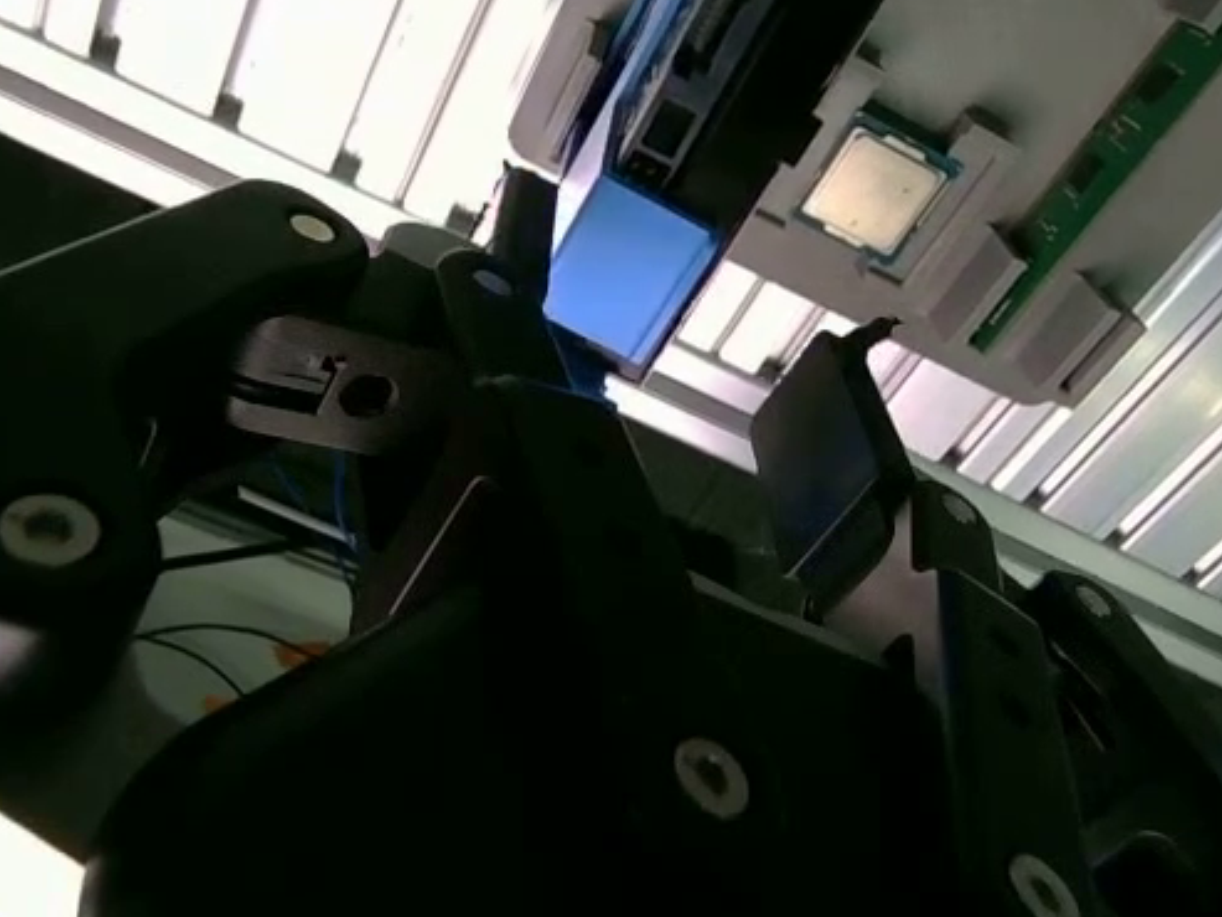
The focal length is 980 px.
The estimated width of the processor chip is 3.3 centimetres.
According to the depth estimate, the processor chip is 28.8 centimetres from the camera.
